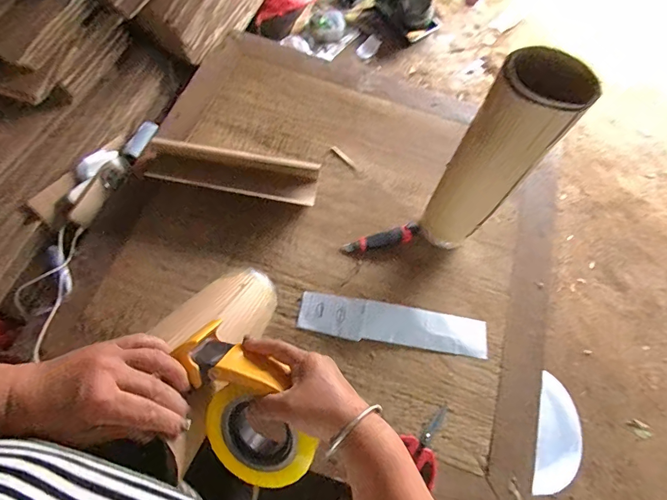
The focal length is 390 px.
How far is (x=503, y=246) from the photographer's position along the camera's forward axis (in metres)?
0.911

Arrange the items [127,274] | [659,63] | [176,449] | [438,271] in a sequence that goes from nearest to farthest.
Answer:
[176,449] < [127,274] < [438,271] < [659,63]

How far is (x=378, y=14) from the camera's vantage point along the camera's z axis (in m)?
1.864

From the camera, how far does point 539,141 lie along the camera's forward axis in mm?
550

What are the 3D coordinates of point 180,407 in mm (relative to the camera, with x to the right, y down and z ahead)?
(-141, 144, 349)

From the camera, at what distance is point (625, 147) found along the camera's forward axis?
6.099 feet

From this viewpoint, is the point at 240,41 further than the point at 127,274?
Yes

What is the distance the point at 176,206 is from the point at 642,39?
2.571 m

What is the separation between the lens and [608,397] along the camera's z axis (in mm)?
1433

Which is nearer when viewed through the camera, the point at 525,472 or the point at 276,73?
the point at 525,472

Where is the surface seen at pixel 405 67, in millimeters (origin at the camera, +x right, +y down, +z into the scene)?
(337, -864, 1858)

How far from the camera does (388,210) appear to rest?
3.018ft

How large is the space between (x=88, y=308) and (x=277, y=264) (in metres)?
0.368

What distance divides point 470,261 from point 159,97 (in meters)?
0.851

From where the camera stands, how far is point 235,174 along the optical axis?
872mm

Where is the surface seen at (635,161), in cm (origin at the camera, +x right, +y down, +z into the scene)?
(137.0, -40.0, 183.5)

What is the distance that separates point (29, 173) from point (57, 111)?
0.132 meters

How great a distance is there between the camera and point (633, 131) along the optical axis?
189.4cm

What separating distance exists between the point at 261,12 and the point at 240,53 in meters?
0.579

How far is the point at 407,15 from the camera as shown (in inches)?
69.33

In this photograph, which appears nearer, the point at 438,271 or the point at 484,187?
the point at 484,187

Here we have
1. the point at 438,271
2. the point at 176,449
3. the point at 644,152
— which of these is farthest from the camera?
the point at 644,152

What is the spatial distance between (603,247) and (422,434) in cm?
142.5
